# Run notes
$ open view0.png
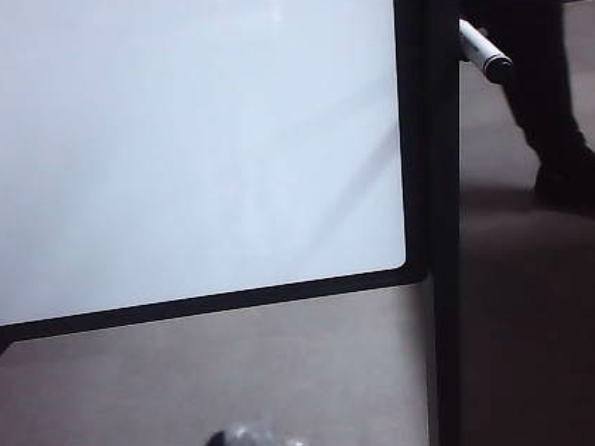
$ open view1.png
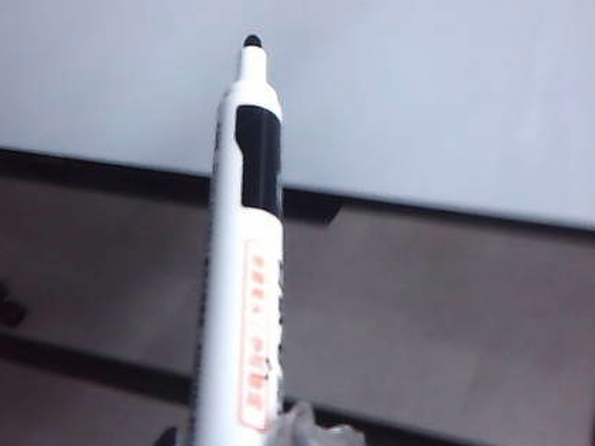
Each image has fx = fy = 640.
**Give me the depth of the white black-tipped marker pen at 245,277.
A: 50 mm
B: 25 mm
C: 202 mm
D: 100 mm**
D

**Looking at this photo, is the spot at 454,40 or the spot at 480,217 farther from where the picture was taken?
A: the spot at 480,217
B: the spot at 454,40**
A

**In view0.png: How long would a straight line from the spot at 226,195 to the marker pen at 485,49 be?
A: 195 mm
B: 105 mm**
A

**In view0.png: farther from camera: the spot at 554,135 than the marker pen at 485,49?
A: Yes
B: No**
A

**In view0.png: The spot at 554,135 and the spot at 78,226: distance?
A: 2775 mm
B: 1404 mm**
B

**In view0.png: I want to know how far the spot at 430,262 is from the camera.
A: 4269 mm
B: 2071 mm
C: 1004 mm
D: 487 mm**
D

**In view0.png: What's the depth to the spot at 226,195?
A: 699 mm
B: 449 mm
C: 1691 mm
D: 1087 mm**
B

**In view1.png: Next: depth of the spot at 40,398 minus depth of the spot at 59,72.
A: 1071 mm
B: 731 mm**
B

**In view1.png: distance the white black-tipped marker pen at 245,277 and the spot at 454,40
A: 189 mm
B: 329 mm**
B

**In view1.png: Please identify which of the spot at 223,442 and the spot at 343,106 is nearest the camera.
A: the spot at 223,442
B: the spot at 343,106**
A

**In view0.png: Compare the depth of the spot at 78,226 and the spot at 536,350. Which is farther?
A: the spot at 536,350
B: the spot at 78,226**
A

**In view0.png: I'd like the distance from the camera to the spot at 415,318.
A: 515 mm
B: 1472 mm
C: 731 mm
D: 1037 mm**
B

